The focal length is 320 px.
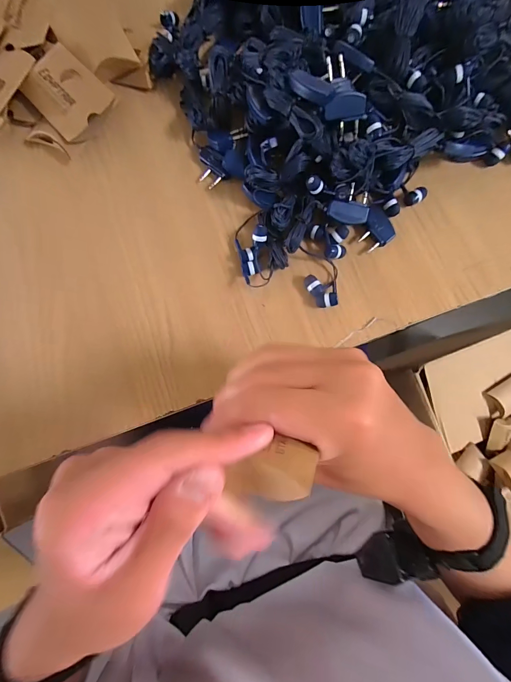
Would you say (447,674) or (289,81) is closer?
(447,674)

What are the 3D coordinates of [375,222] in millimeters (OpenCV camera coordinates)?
(104, -103, 277)

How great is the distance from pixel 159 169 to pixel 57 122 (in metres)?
0.094

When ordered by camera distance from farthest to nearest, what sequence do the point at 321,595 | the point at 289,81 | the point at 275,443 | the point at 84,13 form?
the point at 84,13 → the point at 321,595 → the point at 289,81 → the point at 275,443

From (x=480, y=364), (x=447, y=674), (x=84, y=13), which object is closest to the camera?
(x=447, y=674)

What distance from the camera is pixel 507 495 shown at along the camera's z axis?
51.1 cm

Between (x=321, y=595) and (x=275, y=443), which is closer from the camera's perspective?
(x=275, y=443)

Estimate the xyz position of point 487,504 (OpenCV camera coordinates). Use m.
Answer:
(0.164, 0.116, 0.226)

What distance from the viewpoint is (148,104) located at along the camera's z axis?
31.0 cm

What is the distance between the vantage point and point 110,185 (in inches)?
11.67

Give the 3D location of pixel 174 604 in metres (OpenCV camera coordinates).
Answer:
(-0.085, 0.277, 0.335)

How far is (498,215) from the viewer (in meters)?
0.290

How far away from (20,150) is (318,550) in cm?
50.5

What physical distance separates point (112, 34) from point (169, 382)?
33.4 cm

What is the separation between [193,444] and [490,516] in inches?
8.87

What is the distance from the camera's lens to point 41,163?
30.4 centimetres

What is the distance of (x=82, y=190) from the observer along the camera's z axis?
0.293 m

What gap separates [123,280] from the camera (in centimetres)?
28.2

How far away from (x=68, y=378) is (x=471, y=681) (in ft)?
1.080

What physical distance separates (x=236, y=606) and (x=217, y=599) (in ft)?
0.095

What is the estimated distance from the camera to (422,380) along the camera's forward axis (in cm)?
51.9

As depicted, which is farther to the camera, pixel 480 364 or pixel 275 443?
pixel 480 364

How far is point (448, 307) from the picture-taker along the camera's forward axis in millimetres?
272
